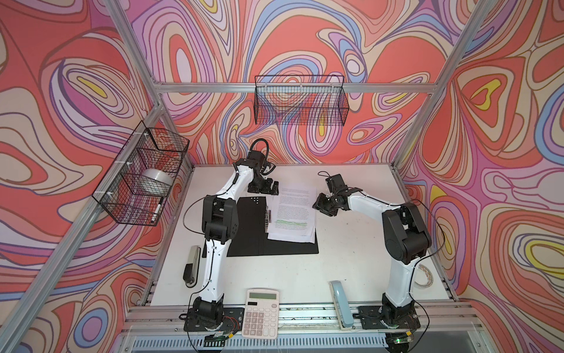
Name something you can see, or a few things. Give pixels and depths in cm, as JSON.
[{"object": "black grey stapler", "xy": [190, 274], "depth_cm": 79.7}, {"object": "white desk calculator", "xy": [262, 305], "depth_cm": 75.5}]
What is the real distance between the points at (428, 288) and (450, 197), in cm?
36.6
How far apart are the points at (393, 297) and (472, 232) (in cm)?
40.3
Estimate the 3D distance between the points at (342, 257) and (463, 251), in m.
0.438
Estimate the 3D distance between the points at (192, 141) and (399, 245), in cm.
105.6
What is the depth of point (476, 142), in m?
0.754
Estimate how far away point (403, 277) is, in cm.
58.0
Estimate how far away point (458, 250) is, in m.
0.837
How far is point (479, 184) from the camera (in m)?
0.732
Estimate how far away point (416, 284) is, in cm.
81.3
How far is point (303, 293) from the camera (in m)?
0.804
